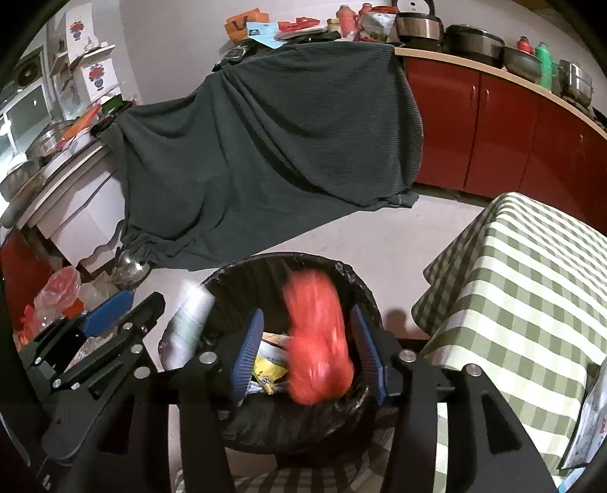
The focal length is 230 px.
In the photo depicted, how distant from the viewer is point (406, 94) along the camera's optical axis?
74.8cm

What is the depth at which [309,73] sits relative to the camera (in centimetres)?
82.4

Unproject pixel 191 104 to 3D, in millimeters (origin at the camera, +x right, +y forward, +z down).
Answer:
(-670, 1013, -866)

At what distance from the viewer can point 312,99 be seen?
91.6 centimetres

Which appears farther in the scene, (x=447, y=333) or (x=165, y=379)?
(x=447, y=333)

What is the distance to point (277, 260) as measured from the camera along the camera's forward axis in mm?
282

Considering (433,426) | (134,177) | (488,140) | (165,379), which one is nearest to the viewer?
(433,426)

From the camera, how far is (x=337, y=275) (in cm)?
24.7

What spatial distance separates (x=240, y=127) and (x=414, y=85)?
0.907m

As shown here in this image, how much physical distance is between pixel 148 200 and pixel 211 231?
403 millimetres

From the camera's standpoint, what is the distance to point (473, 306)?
0.407ft

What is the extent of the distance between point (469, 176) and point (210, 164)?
4.491 feet

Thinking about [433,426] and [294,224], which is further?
[294,224]

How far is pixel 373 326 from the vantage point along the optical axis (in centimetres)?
9.7

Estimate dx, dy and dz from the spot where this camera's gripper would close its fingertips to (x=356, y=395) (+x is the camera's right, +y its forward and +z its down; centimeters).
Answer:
(3.7, 2.9, 7.5)

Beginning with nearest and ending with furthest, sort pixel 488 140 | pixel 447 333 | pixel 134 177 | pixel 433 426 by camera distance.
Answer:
pixel 433 426
pixel 447 333
pixel 488 140
pixel 134 177

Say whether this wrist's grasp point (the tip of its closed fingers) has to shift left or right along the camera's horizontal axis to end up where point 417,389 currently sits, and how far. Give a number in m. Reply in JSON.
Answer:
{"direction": "right", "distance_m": 0.033}

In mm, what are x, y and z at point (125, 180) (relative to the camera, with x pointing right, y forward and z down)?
(-981, 922, -402)

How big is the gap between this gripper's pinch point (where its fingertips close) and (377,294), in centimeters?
71.6

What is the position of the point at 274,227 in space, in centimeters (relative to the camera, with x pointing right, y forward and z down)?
(-16.1, 111.6, -13.5)

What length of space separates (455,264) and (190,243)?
1.189m

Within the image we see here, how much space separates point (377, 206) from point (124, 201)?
145.5 centimetres

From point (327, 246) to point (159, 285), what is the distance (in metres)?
0.832

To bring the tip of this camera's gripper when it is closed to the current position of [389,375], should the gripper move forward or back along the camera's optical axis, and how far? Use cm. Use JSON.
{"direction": "back", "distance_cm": 6.1}

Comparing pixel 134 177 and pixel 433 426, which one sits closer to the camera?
pixel 433 426

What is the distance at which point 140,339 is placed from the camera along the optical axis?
98 millimetres

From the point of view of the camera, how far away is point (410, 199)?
1084mm
